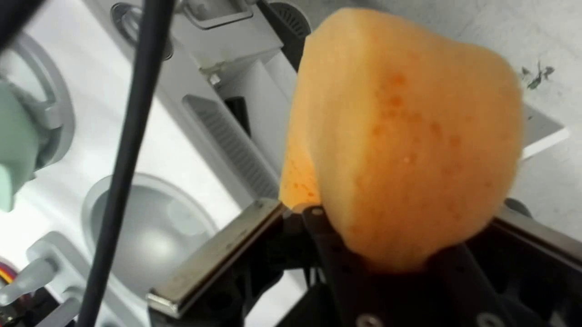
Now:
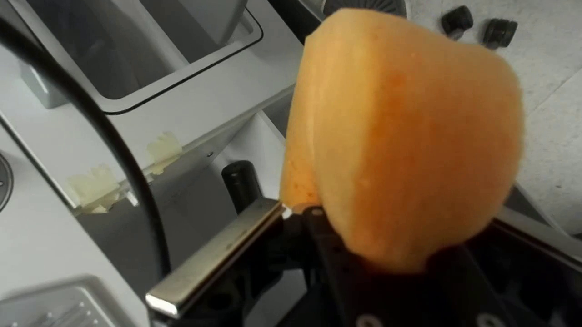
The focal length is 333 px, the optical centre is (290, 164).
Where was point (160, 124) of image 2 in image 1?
[227, 47]
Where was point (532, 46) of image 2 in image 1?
hidden
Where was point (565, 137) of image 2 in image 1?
hidden
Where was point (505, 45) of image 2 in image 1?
hidden
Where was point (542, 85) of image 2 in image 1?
hidden
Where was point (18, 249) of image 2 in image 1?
[197, 79]
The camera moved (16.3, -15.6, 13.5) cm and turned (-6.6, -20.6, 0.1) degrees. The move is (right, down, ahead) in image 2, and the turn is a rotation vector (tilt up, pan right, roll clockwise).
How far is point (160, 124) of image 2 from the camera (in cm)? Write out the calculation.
Same point in image 1: (227, 47)
Lens distortion: small
Without the rotation = (227, 47) rotated by (6.6, 20.6, -0.1) degrees = (348, 2)
Shift in x = 348 - 160 = 188 px
Pixels from centre = 348 - 290 = 58 px
Depth = (focal length · move right - pixels from centre · move ahead) / shift = (333 · 16.3 - 58 · 13.5) / 188 = (5427.9 - 783) / 188 = 4644.9 / 188 = 24.7 cm
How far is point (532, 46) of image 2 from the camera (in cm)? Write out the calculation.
Same point in image 1: hidden, so can't triangulate
Depth by eye ≈ 66.8 cm
